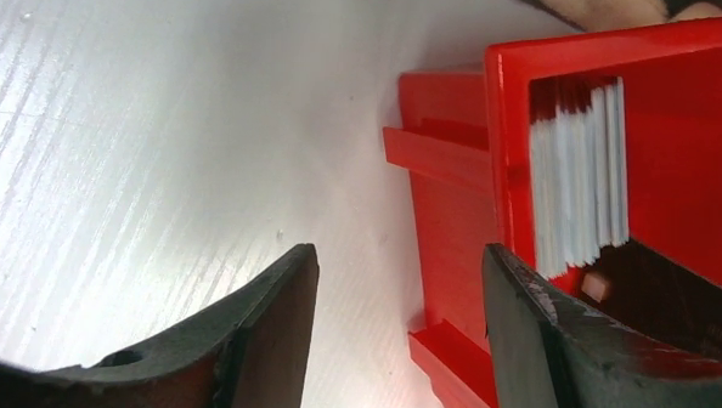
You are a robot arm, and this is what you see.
[request] distance from camera to the surface at (310,221), in millimetres?
[reply] ~202 millimetres
[request] please estimate depth for the surface at (116,361)
I need it in millimetres.
[reply] ~76 millimetres
[request] What's the z-distance of the surface at (515,262) from the camera, in millimetres?
[reply] ~121 millimetres
[request] Which has the larger distance to the camera, the surface at (643,318) or the surface at (308,330)?
[reply] The surface at (643,318)
[request] How far does the surface at (285,157) lie from the point of view of this shot, in millimetres?
[reply] ~193 millimetres
